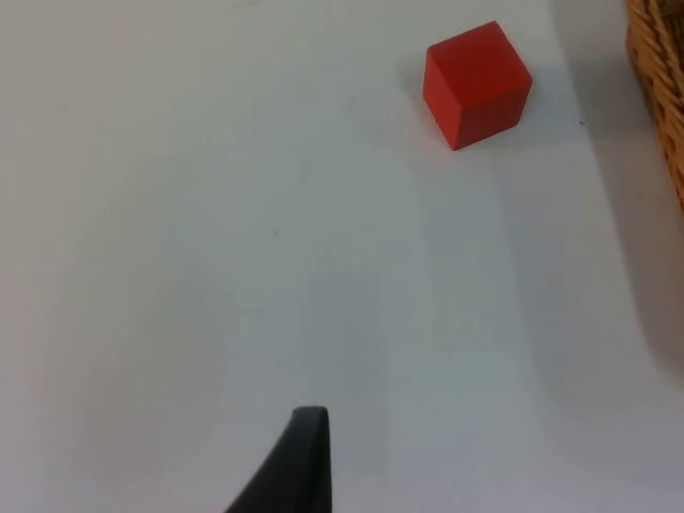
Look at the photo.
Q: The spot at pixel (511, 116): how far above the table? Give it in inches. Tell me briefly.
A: Relative to the table, the height of the spot at pixel (511, 116) is 0.7 in.
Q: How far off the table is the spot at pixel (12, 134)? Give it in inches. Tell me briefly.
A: Relative to the table, the height of the spot at pixel (12, 134) is 0.0 in.
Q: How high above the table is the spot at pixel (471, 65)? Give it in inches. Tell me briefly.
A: Measured up from the table, the spot at pixel (471, 65) is at 1.9 in.
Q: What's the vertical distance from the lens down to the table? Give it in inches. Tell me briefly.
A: The lens's height over the table is 14.8 in.
